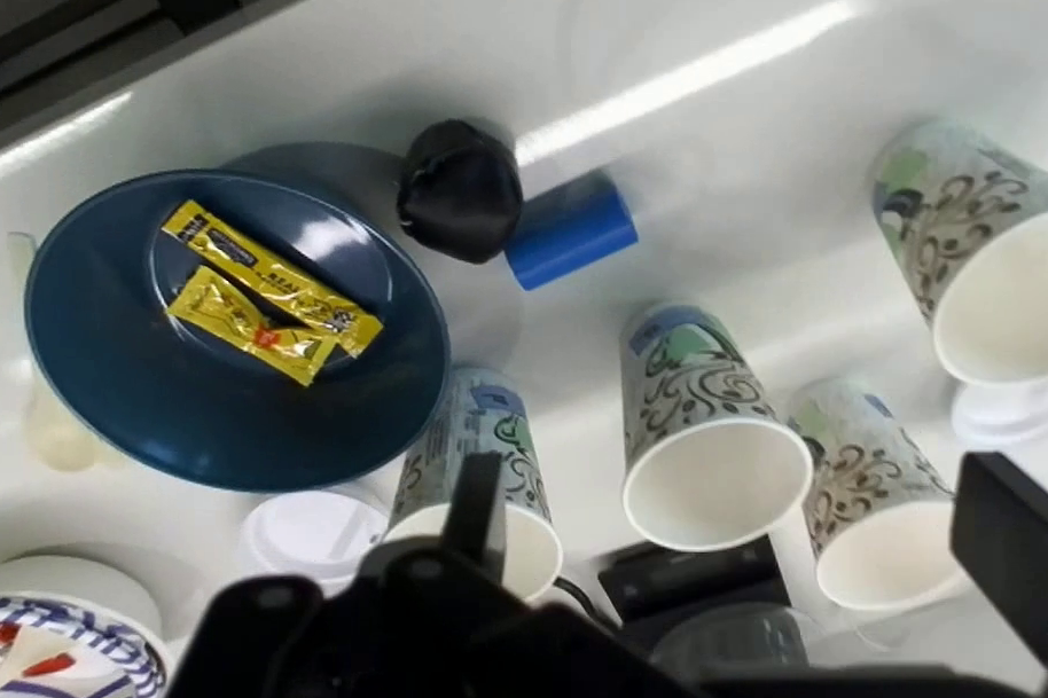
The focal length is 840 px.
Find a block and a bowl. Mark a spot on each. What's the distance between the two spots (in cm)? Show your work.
Block: pixel (571, 232), depth ~ 39.1 cm
Bowl: pixel (95, 381), depth ~ 38.7 cm
Offset across the image ~ 23.0 cm
Depth offset = 39.1 - 38.7 = 0.4 cm
Total distance = sqrt(offset across the image**2 + depth offset**2) = sqrt(23.0**2 + 0.4**2) = 23.0 cm
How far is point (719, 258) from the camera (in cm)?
43.8
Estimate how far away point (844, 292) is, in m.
0.459
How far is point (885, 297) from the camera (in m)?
0.463
